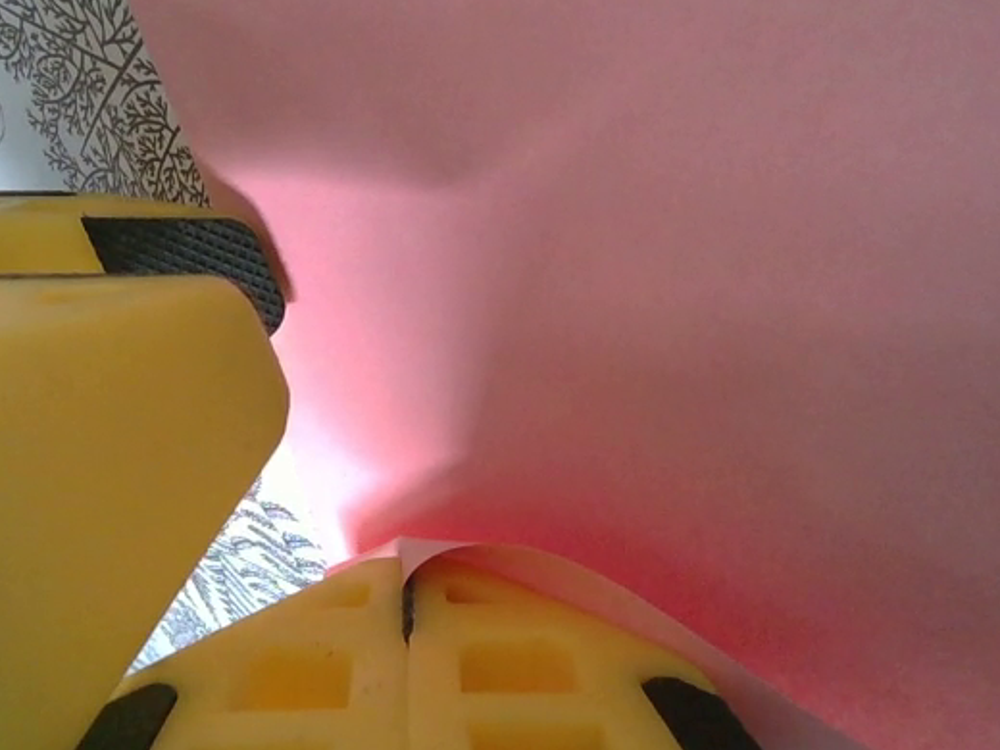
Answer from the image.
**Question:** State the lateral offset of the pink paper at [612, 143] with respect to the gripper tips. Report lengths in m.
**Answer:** right by 0.016m

